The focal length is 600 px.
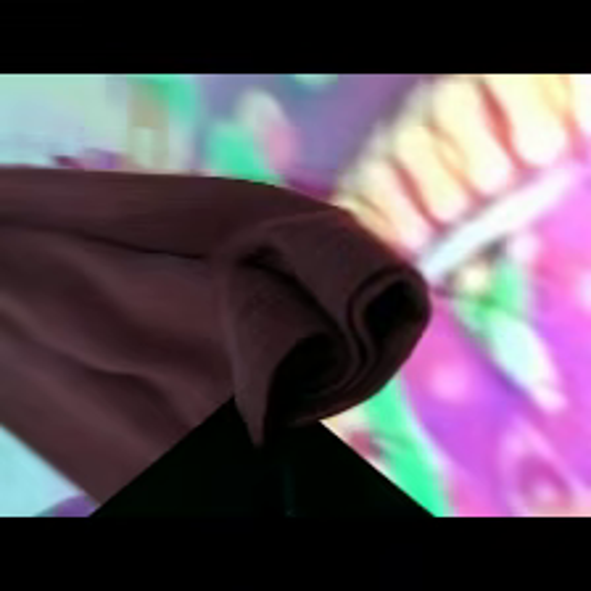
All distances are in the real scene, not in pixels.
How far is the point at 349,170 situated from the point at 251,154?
0.043 meters

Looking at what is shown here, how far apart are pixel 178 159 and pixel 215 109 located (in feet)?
0.094

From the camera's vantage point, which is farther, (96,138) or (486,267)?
(96,138)

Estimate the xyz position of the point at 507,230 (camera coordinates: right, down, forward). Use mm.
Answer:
(63, -24, 151)

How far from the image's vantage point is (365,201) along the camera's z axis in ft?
0.589

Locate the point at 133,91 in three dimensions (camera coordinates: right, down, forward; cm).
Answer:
(-5.2, -10.0, 25.4)

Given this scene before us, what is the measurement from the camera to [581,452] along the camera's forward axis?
0.489ft

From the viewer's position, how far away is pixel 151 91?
9.67 inches

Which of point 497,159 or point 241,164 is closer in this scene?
point 497,159

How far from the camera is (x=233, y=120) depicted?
214 mm

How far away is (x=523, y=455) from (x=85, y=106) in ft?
0.781

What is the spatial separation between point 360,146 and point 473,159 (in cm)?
3.6

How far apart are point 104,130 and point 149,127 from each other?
0.035 m

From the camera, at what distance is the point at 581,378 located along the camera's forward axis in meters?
0.146

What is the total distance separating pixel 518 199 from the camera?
0.147 metres

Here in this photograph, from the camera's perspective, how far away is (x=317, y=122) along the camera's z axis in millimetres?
187

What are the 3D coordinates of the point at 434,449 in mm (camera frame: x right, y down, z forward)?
(50, 34, 170)

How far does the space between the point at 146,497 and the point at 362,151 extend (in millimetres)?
113

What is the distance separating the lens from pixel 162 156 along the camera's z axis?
24.7cm

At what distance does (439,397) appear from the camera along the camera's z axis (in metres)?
0.166

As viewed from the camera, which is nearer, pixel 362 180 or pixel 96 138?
pixel 362 180
